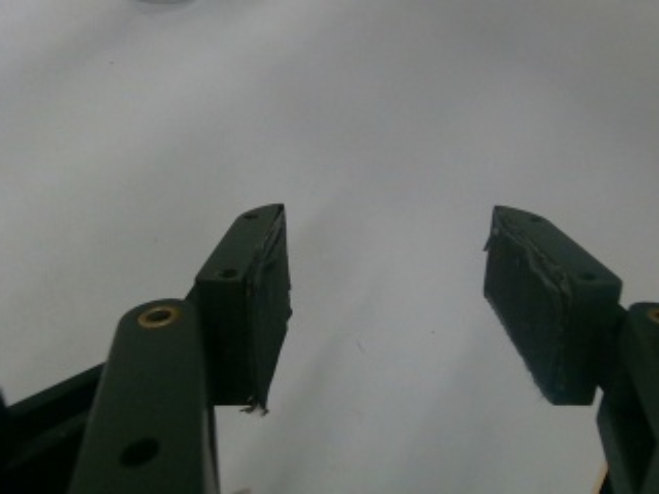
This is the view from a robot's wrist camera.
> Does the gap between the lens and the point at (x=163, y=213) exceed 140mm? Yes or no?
yes
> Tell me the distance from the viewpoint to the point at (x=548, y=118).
233mm
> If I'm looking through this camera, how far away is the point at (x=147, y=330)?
75mm
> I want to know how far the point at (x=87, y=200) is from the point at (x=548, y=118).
227mm
